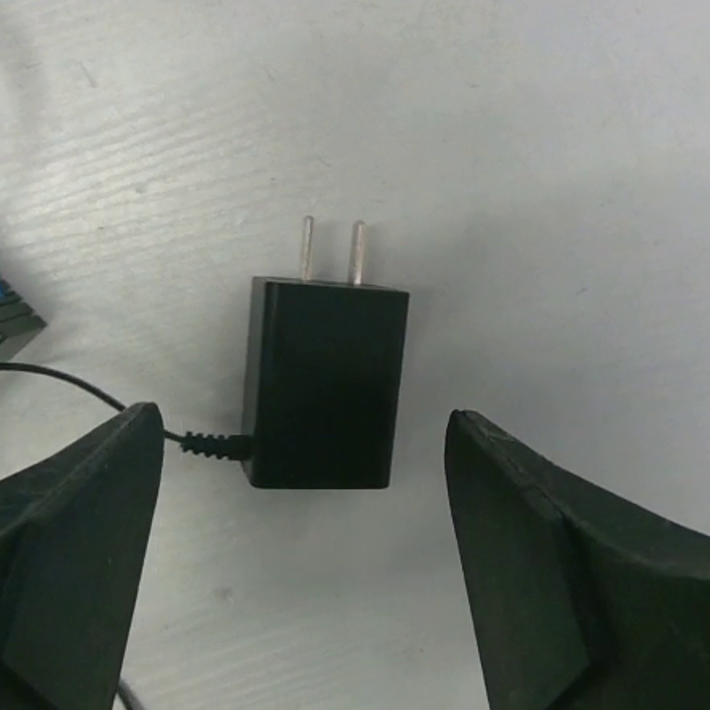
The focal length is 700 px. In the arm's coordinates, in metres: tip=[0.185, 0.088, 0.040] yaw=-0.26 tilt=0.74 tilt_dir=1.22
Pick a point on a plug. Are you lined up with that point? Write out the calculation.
Plug: pixel (328, 327)
Where the gripper would land if lowered straight down: (298, 406)
Offset right in the picture ~ 0.007 m
Offset up in the picture ~ 0.018 m
Picture right, in the arm's axes = (cos(yaw), sin(yaw)) = (cos(-0.26), sin(-0.26)) = (0.966, -0.257)
Picture up, in the arm's axes = (-sin(yaw), cos(yaw)) = (0.257, 0.966)
Move = offset right * picture right + offset up * picture up = 0.007 * (0.966, -0.257) + 0.018 * (0.257, 0.966) = (0.011, 0.016) m
New position = tip + move = (0.185, 0.088) + (0.011, 0.016) = (0.196, 0.104) m
Length of the move = sqrt(0.011**2 + 0.016**2) = 0.019 m
Lined up (within 0.02 m)? 0.019 < 0.02, so yes
